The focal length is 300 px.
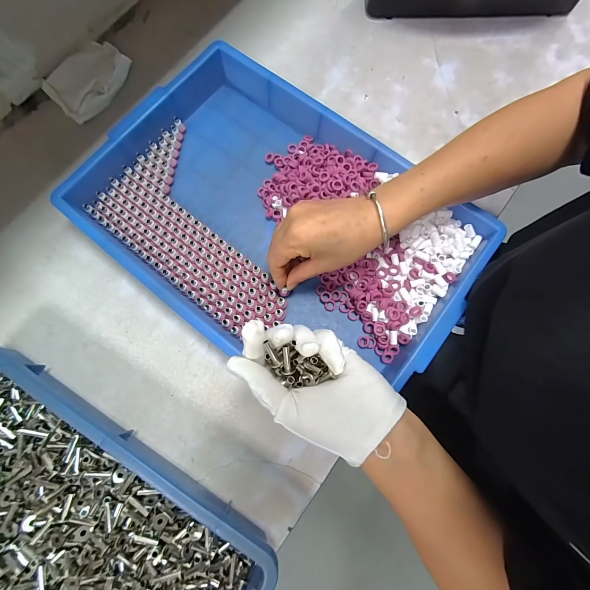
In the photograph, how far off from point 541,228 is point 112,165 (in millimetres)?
470

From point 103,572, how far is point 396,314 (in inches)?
13.72

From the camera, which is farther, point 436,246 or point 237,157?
point 237,157

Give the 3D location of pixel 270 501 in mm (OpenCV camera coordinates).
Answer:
(-25, 211, 309)

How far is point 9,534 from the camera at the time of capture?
252mm

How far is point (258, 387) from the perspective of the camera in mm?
225

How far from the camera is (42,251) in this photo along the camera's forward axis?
1.210 ft

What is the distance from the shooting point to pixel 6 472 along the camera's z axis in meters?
0.272

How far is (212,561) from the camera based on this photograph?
0.262 meters

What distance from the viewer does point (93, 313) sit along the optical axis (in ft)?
1.164

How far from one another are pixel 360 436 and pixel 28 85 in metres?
0.570

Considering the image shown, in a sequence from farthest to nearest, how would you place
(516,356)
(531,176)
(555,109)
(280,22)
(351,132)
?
(280,22)
(351,132)
(531,176)
(555,109)
(516,356)

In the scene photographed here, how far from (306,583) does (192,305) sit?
1.483 m

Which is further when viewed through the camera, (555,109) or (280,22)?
(280,22)

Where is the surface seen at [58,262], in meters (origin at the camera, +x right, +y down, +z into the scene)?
(-0.286, -0.039, 0.366)

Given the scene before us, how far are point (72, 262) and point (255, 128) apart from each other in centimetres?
28.5

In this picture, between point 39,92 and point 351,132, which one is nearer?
point 351,132

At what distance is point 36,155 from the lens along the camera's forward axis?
0.397 m

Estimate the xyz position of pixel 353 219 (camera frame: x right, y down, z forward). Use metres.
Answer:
(0.052, -0.067, 0.270)

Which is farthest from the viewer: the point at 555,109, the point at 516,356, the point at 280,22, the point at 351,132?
the point at 280,22

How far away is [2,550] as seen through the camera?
248 mm

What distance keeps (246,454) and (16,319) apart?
0.309m

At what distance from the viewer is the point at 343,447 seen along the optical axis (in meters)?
0.210
